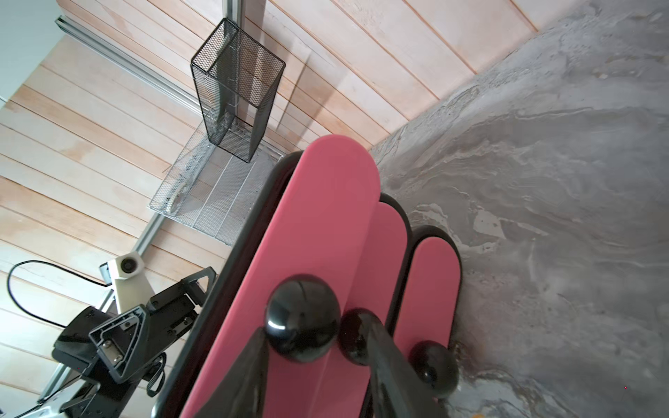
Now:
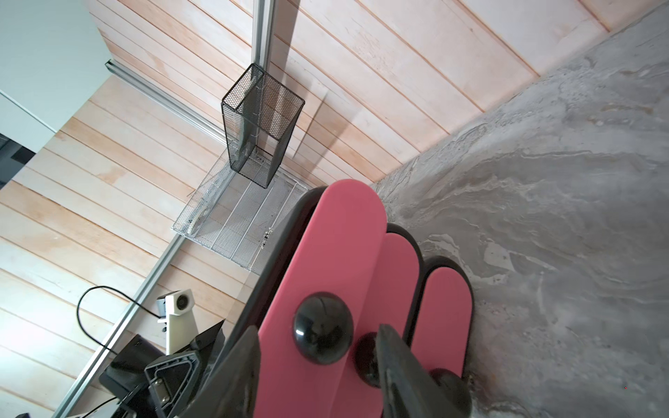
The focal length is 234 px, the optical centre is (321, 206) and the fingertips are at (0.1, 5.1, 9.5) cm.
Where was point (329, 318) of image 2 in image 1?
[310, 306]
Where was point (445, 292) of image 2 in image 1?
[433, 262]
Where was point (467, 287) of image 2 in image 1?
[456, 256]
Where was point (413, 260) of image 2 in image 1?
[401, 231]
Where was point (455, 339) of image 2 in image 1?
[442, 310]
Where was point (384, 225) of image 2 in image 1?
[377, 191]
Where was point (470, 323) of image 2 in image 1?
[457, 293]
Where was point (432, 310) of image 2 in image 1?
[420, 282]
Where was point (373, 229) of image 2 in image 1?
[365, 197]
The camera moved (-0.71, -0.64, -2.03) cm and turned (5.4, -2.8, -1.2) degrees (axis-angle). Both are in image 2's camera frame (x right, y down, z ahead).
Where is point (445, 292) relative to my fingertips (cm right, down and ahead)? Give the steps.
In image 1: (433, 262)
Lens distortion: small
Corrected for the turn = (433, 262) rotated by (-5.4, 2.8, 1.2) degrees = (449, 290)
Shift in x = 449 − 445 = 4 px, too small to triangulate
Estimated depth ≈ 20.2 cm
Right of the camera ≈ 10.8 cm
Down from the camera ≈ 7.0 cm
Offset = (right, down, depth) − fingertips = (10.8, 7.0, 20.2) − (0.1, 5.1, 9.5) = (10.7, 1.9, 10.7) cm
Would the fingertips close on that exact spot? no
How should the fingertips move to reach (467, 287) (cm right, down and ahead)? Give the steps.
In image 1: (456, 256)
Lens distortion: small
Corrected for the turn = (456, 256) rotated by (-5.4, 2.8, 1.2) degrees = (474, 285)
Shift in x = 474 − 467 = 7 px, too small to triangulate
Estimated depth ≈ 21.2 cm
Right of the camera ≈ 13.3 cm
Down from the camera ≈ 6.9 cm
Offset = (right, down, depth) − fingertips = (13.3, 6.9, 21.2) − (0.1, 5.1, 9.5) = (13.2, 1.8, 11.7) cm
Would the fingertips close on that exact spot? no
